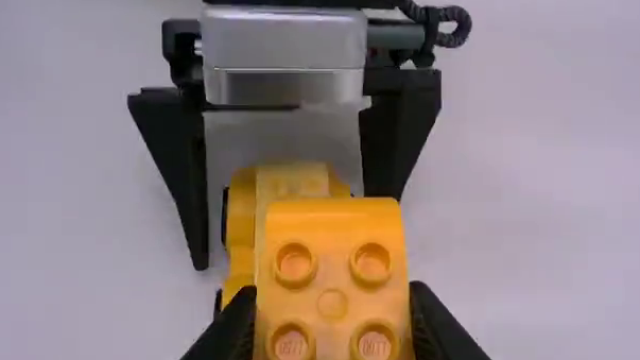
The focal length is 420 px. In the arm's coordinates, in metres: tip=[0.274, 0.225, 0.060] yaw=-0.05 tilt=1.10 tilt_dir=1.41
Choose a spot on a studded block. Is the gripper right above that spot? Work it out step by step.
Studded block: at (333, 305)
Going straight down, the gripper lands at: (337, 308)
Error right in the image: about -0.002 m
Error up in the image: about -0.002 m
Image right, in the arm's axes = (cos(yaw), sin(yaw)) = (cos(-0.05), sin(-0.05)) = (0.999, -0.050)
Image up, in the arm's axes = (-sin(yaw), cos(yaw)) = (0.050, 0.999)
Move = error right * image right + error up * image up = -0.002 * (0.999, -0.050) + (-0.002) * (0.050, 0.999) = (-0.002, -0.002) m
Target = tip + move = (0.274, 0.225) + (-0.002, -0.002) = (0.272, 0.223) m
Length of the move = sqrt((-0.002)^2 + (-0.002)^2) = 0.003 m
Lined up (within 0.02 m)? 0.003 < 0.02, so yes
